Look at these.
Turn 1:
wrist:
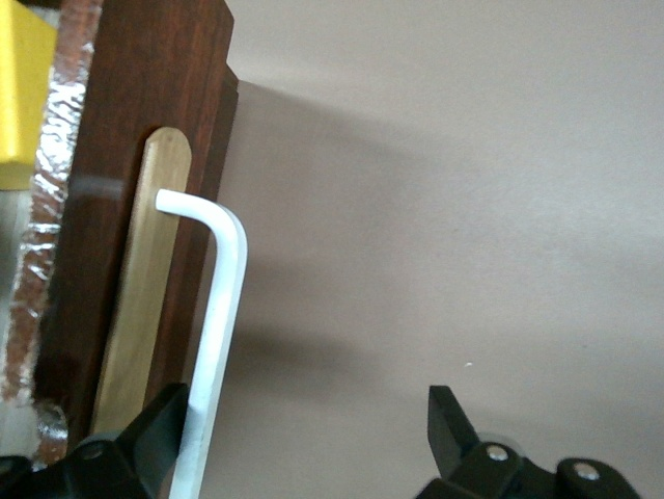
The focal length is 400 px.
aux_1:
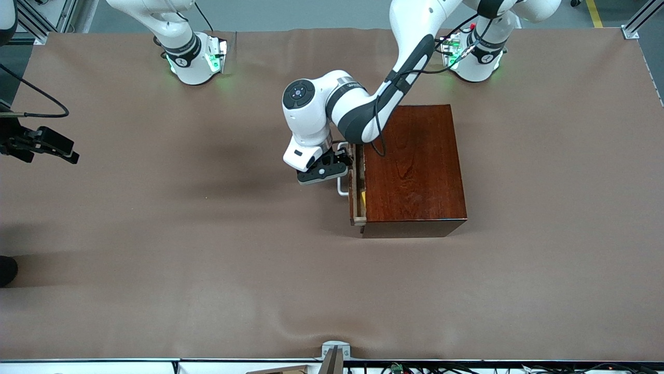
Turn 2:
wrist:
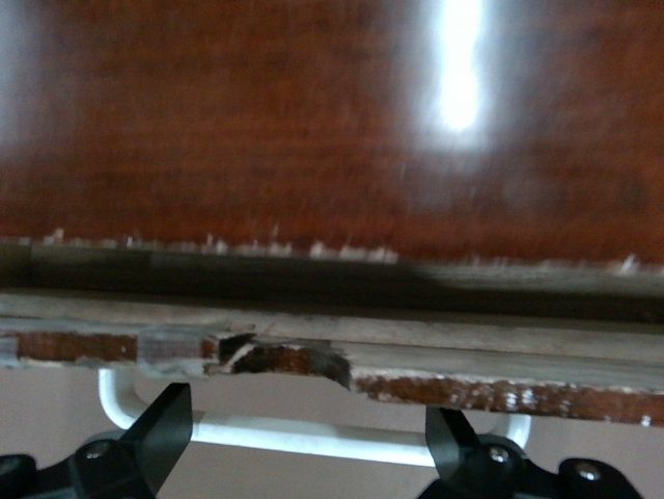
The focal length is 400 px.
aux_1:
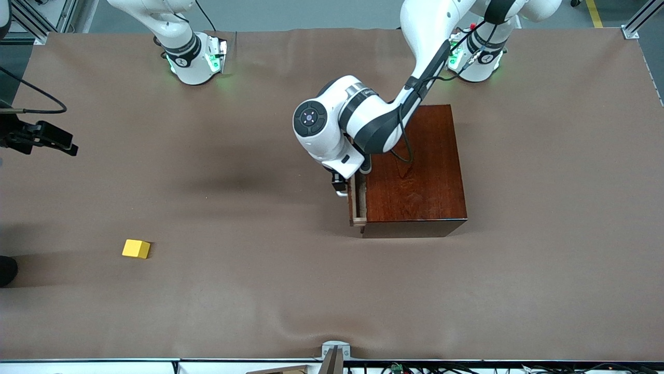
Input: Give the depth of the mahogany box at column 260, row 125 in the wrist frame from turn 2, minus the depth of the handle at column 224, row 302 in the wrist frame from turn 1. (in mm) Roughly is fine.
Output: -36 millimetres
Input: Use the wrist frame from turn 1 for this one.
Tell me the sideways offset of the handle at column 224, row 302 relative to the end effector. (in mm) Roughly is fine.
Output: left by 27 millimetres
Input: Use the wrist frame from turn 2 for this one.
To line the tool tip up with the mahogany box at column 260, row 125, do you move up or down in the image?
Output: up
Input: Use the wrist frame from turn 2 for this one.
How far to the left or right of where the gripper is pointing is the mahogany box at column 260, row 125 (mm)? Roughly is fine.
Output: left by 8 millimetres
